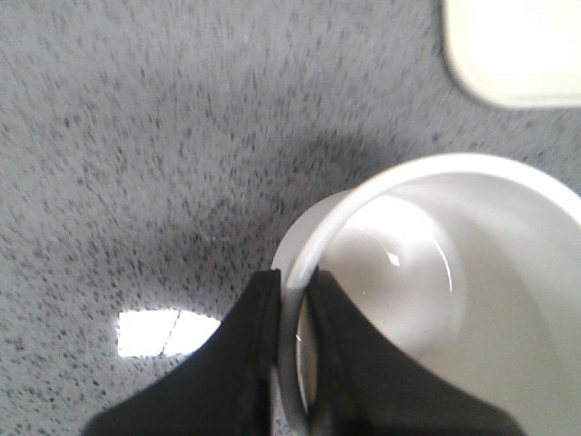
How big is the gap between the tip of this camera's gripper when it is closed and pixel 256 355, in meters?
0.04

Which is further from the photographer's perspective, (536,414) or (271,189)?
(271,189)

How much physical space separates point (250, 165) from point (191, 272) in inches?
2.30

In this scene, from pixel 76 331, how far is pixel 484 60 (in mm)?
240

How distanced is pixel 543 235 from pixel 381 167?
10.3 cm

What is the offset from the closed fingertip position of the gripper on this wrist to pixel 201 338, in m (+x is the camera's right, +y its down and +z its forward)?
(-0.042, 0.033, 0.097)

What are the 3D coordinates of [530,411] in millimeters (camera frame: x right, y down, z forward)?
(72, 64, 136)

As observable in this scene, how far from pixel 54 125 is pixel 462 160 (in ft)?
0.61

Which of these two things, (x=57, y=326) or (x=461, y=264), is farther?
(x=57, y=326)

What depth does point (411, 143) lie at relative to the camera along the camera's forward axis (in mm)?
229

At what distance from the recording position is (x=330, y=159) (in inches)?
8.83

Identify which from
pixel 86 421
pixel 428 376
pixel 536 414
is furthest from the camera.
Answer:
pixel 86 421

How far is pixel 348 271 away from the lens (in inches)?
6.93

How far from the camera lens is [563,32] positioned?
9.35 inches

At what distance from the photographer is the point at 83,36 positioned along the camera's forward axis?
8.49 inches

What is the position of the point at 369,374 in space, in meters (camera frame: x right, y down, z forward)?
(0.012, 0.026, 0.066)

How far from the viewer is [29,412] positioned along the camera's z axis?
0.668 feet

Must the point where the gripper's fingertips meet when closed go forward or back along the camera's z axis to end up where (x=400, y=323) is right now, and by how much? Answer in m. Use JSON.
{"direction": "forward", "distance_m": 0.059}

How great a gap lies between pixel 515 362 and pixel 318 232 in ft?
0.29

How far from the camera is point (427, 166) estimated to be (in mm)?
110

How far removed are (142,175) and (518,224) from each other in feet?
0.53

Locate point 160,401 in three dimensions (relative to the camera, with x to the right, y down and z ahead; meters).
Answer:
(-0.017, 0.026, 0.058)

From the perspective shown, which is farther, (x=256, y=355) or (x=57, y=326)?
(x=57, y=326)

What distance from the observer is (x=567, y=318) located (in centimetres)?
13.4

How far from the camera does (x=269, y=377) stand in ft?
0.21

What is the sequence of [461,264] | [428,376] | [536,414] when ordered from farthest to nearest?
[461,264] → [536,414] → [428,376]

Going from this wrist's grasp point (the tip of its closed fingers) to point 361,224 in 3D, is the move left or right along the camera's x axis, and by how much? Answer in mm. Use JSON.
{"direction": "right", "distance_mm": 28}
